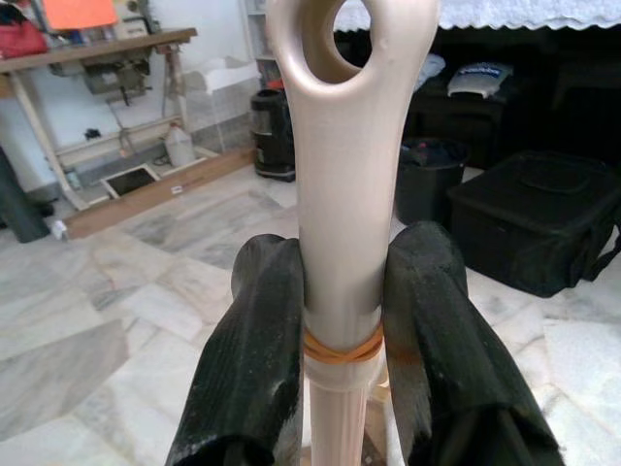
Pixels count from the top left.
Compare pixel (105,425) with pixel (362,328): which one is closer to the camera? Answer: Pixel (362,328).
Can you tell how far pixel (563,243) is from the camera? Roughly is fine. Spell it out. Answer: Ninety-eight centimetres.
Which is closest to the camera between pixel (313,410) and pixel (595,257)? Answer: Pixel (313,410).
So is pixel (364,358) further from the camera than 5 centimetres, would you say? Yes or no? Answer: Yes.
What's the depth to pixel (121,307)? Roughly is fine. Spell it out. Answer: One hundred twenty-nine centimetres.
